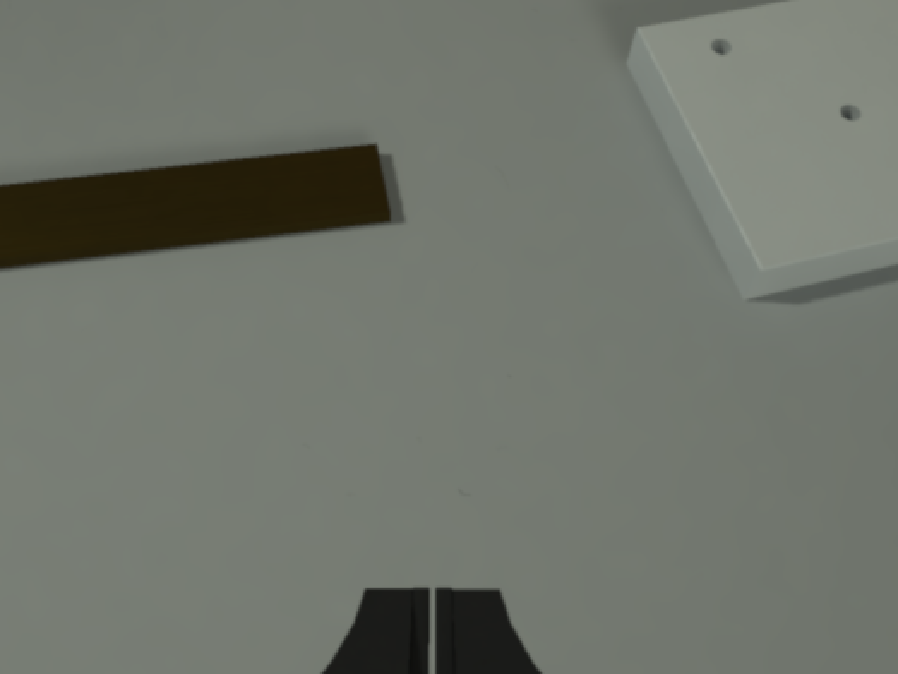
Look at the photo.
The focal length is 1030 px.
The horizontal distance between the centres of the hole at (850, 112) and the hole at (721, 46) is 1.5 inches.
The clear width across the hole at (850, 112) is 0.2 inches.
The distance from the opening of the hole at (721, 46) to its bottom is 0.2 inches.
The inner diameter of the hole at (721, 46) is 0.2 inches.
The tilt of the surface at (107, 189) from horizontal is 0 deg.
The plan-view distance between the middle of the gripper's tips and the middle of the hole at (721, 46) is 7.9 inches.
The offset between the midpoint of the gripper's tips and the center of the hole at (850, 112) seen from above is 7.8 inches.
